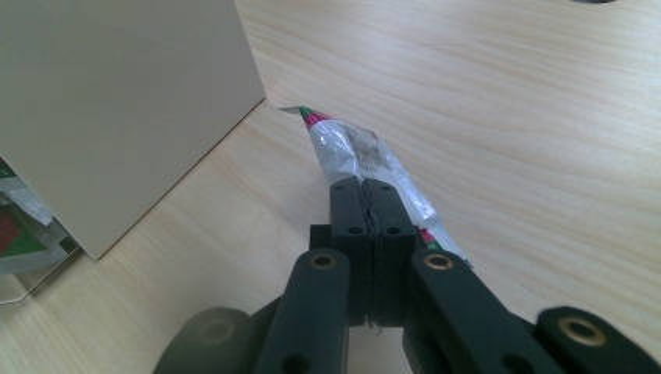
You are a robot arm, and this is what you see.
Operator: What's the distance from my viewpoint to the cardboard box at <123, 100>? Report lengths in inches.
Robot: 5 in
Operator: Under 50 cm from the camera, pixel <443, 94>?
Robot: yes
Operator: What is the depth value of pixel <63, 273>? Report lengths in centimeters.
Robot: 16 cm
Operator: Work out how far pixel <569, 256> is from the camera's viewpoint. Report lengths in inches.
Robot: 5 in
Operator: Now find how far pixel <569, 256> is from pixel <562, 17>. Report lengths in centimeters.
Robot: 17 cm
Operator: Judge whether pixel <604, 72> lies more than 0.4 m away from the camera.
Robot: no
